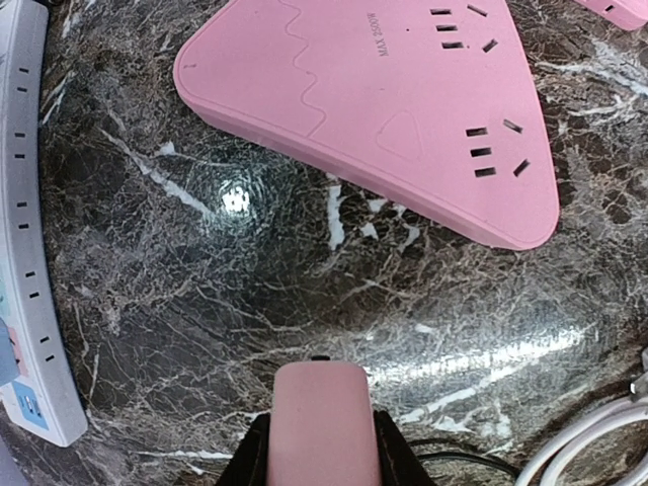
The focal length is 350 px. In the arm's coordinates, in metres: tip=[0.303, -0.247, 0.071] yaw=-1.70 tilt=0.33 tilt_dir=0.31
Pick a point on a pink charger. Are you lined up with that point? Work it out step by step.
Pink charger: at (408, 100)
Where the gripper would land: (341, 351)
Offset right in the image ≈ 0.025 m
Offset up in the image ≈ 0.095 m
Image right, in the arm's axes = (cos(yaw), sin(yaw)) = (cos(-1.70), sin(-1.70)) = (-0.129, -0.992)
Image up, in the arm's axes = (-sin(yaw), cos(yaw)) = (0.992, -0.129)
Move = offset right × image right + offset up × image up = 0.025 × (-0.129, -0.992) + 0.095 × (0.992, -0.129) = (0.091, -0.037) m
Target = tip + move = (0.303, -0.247) + (0.091, -0.037) = (0.394, -0.284) m
Length of the move = √(0.091² + (-0.037)²) = 0.098 m
Lined up (within 0.02 m)? 0.098 ≥ 0.02, so no
